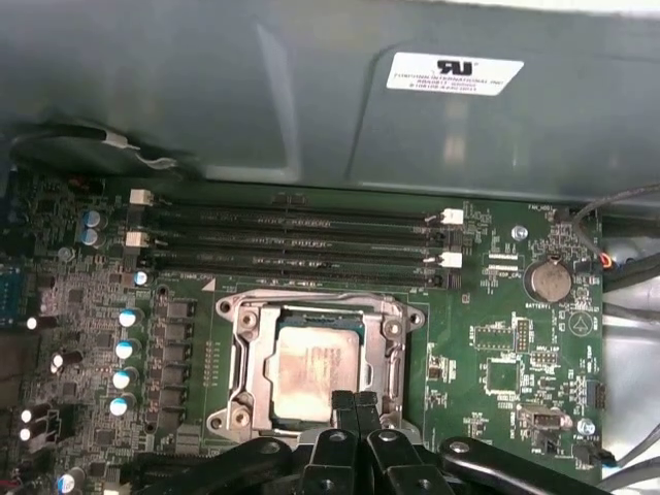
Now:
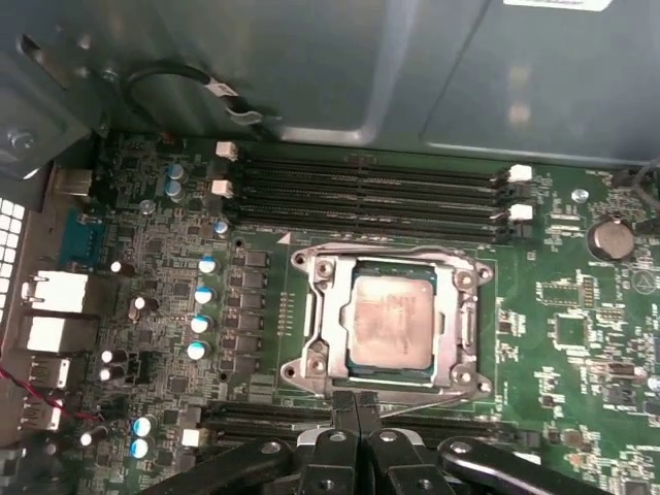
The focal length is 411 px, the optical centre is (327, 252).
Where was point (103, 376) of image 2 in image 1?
[23, 436]
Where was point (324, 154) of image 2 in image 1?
[250, 193]
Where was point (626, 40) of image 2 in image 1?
[533, 116]
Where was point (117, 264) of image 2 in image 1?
[32, 320]
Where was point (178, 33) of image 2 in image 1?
[52, 100]
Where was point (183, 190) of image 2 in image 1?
[101, 237]
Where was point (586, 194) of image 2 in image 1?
[525, 232]
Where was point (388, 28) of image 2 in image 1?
[274, 99]
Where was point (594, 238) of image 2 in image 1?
[531, 281]
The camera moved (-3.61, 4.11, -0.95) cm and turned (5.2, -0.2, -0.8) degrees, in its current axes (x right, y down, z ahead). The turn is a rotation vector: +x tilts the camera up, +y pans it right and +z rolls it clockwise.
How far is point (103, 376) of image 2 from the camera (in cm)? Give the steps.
Match in image 1: (23, 436)
Lens distortion: small
Corrected for the turn = (23, 436) rotated by (-5.2, 0.2, 0.8) degrees = (8, 478)
Parallax in y = 478 - 376 = 102 px
Pixels from centre = 478 - 252 = 226 px
Depth = (focal length * move down - pixels from centre * move ahead) / parallax = (411 * 4.11 - 226 * (-0.95)) / 102 = (1689.21 - (-214.7)) / 102 = 1903.91 / 102 = 18.7 cm
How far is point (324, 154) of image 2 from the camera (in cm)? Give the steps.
Match in image 1: (250, 193)
Lens distortion: small
Corrected for the turn = (250, 193) rotated by (-5.2, 0.2, 0.8) degrees = (253, 230)
Parallax in y = 230 - 154 = 76 px
Pixels from centre = 230 - 252 = -22 px
Depth = (focal length * move down - pixels from centre * move ahead) / parallax = (411 * 4.11 - (-22) * (-0.95)) / 76 = (1689.21 - 20.9) / 76 = 1668.31 / 76 = 22.0 cm
